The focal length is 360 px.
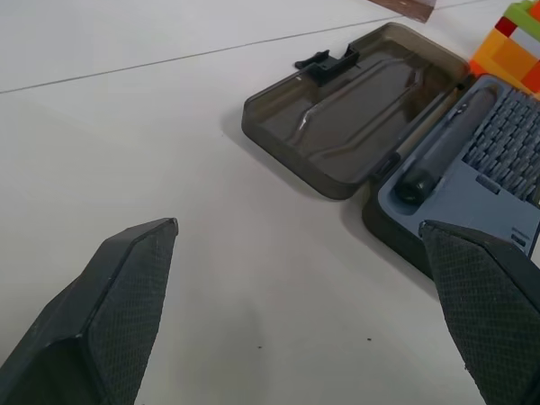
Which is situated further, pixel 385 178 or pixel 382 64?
pixel 382 64

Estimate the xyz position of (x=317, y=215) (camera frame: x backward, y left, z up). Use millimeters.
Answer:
(-184, -24, -7)

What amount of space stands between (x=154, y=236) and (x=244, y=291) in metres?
0.071

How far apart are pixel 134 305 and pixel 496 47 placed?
13.64 inches

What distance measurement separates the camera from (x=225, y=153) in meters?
0.196

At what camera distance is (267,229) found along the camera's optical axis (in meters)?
0.171

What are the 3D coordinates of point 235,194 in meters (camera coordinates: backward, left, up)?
(-0.180, 0.018, 0.004)

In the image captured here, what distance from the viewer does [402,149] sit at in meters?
0.211

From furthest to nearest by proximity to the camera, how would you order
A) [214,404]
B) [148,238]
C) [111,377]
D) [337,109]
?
[337,109], [214,404], [148,238], [111,377]

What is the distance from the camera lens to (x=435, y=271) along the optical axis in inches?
3.75

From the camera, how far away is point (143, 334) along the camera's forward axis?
75 mm

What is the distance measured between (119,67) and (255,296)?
16.8 cm

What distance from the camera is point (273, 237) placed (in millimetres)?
169

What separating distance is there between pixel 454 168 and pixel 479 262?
5.82 inches

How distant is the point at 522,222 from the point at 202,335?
0.174 m

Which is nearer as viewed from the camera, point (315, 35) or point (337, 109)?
point (337, 109)

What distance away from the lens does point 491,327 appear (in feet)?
0.230

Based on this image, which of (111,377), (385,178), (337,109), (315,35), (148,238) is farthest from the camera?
(315,35)

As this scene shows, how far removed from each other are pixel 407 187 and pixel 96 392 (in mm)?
162

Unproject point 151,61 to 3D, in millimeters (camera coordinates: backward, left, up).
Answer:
(-230, 77, 92)

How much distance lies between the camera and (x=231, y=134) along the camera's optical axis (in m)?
0.206

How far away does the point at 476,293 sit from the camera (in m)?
0.075

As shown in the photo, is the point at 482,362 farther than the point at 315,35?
No
